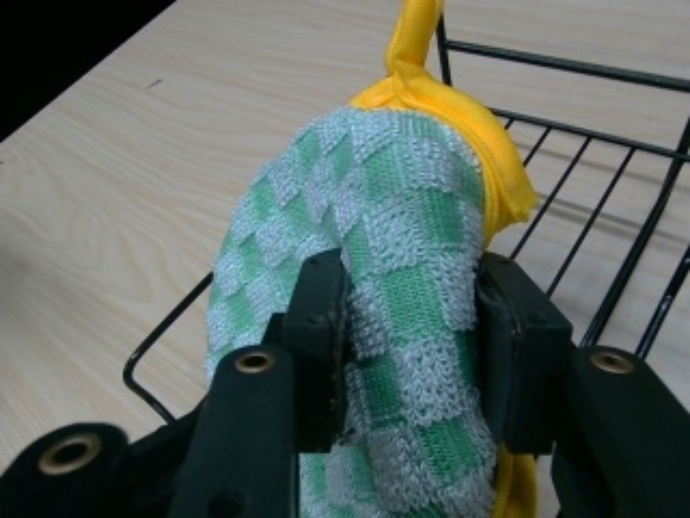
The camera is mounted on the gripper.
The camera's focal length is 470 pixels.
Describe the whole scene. A black two-jawed gripper is closed around a green and pale blue-grey checkered fabric item with yellow trim and a yellow loop. Behind it is a black wire rack standing on a pale wood-grain surface. The top left corner of the view is dark.
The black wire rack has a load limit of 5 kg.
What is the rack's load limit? The rack's load limit is 5 kg.
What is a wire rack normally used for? Holding or draining items
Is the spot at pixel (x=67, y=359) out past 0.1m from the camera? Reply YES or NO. YES
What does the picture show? A robot gripper holds a checkered, yellow-trimmed fabric item beside a black wire rack on a pale wooden surface.
